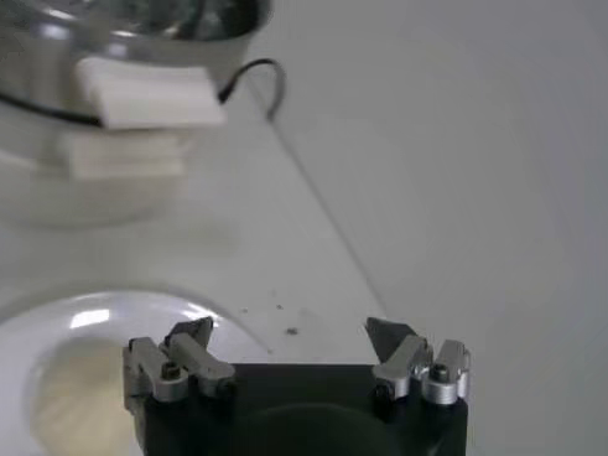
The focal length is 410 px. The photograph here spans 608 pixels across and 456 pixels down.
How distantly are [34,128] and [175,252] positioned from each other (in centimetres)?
18.9

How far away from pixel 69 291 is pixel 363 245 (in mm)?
356

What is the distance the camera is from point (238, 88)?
631mm

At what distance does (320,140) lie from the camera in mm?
567

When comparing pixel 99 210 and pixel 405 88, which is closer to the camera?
pixel 99 210

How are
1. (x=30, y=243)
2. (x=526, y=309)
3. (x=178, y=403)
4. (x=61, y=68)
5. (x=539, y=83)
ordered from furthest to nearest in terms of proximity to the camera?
(x=526, y=309) > (x=539, y=83) > (x=30, y=243) > (x=61, y=68) > (x=178, y=403)

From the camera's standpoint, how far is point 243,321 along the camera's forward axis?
413 mm

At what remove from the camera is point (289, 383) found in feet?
0.496

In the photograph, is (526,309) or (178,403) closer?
(178,403)

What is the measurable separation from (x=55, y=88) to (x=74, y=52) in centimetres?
2.9

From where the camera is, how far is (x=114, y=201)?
0.353 m

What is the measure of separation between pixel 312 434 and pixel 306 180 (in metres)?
0.487

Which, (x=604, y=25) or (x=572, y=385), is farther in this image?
(x=572, y=385)

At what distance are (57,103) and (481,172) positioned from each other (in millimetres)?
385

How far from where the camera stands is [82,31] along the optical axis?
0.208 meters

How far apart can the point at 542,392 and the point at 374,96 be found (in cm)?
37.1

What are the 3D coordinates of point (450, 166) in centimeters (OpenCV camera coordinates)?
(15.7, -6.6, 45.1)

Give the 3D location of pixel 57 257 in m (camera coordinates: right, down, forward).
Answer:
(-0.220, 0.026, 0.344)

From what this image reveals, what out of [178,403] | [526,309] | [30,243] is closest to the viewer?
[178,403]

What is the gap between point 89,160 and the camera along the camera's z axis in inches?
10.09

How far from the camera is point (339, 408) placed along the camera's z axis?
13.7 cm

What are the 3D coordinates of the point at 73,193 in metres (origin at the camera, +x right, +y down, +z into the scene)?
(-0.187, -0.028, 0.315)

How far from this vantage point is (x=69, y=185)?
0.305 m
